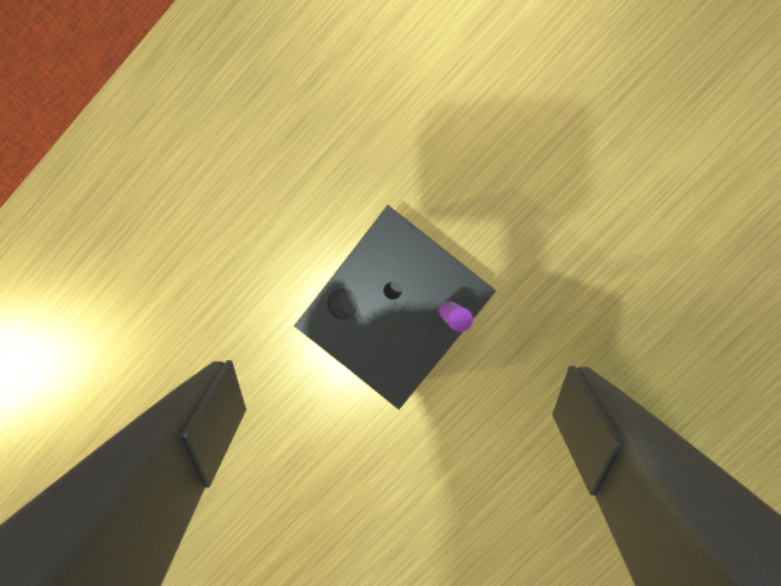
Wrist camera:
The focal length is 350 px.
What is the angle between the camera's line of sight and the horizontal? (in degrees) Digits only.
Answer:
86
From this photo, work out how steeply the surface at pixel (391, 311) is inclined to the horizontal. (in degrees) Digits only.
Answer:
0
